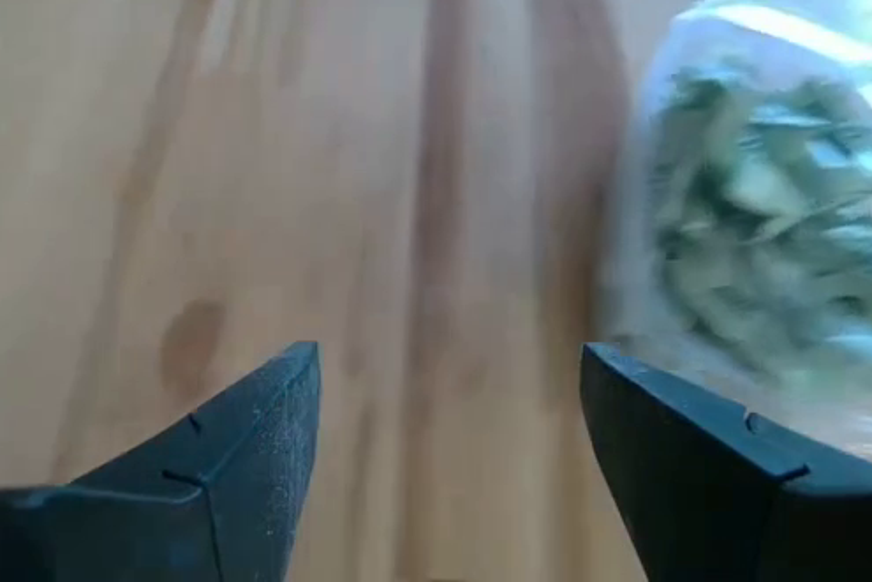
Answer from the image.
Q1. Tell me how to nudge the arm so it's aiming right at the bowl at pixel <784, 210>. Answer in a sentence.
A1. You'd go 10.1 cm to the right and 1.3 cm up.

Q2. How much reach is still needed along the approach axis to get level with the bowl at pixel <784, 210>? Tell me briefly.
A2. Around 6.5 cm forward.

